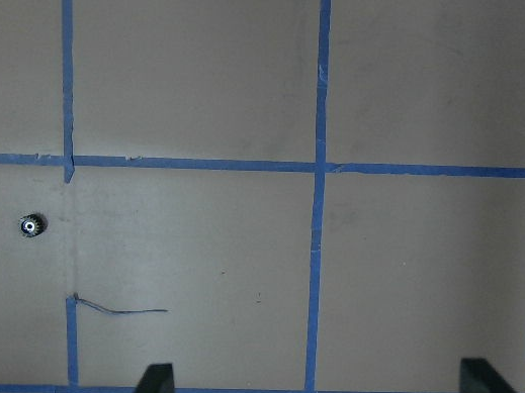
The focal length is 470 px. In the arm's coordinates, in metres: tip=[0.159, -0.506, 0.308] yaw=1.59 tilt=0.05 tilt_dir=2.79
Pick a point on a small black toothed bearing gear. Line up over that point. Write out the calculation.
Small black toothed bearing gear: at (32, 224)
Where the gripper would land: (286, 239)
Offset right in the picture ≈ -0.249 m
Offset up in the picture ≈ 0.024 m
Picture right, in the arm's axes = (cos(yaw), sin(yaw)) = (cos(1.59), sin(1.59)) = (-0.019, 1.000)
Picture up, in the arm's axes = (-sin(yaw), cos(yaw)) = (-1.000, -0.019)
Move = offset right × picture right + offset up × picture up = -0.249 × (-0.019, 1.000) + 0.024 × (-1.000, -0.019) = (-0.019, -0.249) m
New position = tip + move = (0.159, -0.506) + (-0.019, -0.249) = (0.140, -0.755) m
Length of the move = √((-0.019)² + (-0.249)²) = 0.250 m
Lined up already (within 0.02 m)? 0.250 ≥ 0.02, so no
